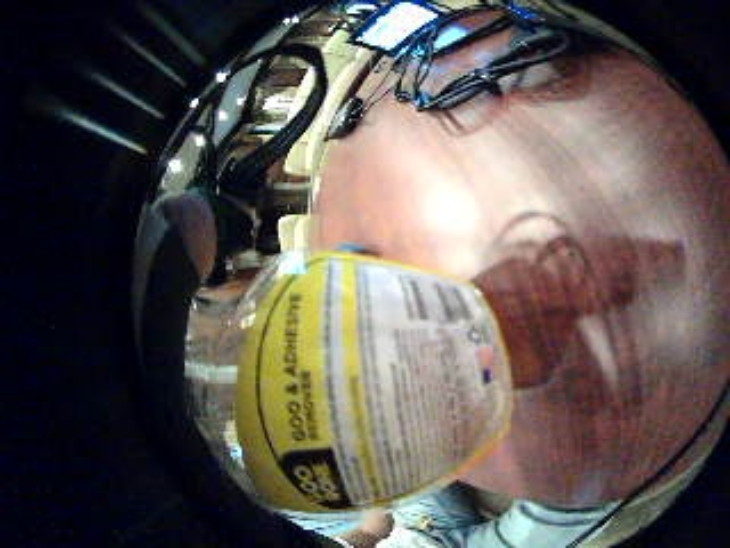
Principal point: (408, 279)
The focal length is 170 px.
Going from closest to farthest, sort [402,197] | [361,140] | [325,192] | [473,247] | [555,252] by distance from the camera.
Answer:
[555,252] < [473,247] < [402,197] < [361,140] < [325,192]

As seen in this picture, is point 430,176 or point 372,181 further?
point 372,181

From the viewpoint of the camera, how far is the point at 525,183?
2.76 inches

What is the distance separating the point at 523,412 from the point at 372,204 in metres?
0.240

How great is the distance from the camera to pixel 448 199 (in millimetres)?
111

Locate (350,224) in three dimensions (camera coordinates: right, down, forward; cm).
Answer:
(-9.2, -8.8, 25.9)

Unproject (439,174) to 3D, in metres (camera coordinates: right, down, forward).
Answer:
(0.023, -0.078, 0.114)

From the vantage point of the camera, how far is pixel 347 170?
0.257 m

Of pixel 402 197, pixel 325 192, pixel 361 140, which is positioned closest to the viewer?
pixel 402 197

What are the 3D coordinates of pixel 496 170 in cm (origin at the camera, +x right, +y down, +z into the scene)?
(5.0, -6.3, 8.1)

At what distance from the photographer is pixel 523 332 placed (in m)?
0.080

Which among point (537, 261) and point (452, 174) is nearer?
point (537, 261)

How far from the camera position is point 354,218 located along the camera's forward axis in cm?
24.3

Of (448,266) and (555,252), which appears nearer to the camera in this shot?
(555,252)

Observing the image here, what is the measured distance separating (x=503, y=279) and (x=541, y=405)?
0.080 m

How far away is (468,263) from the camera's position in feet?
0.346

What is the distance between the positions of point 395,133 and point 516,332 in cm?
20.9

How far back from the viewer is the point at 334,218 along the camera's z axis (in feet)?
1.090

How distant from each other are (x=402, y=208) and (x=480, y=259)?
8.9cm

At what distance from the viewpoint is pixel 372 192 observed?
19.3 centimetres

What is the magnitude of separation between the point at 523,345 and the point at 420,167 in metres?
0.147

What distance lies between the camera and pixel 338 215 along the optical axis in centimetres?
30.6
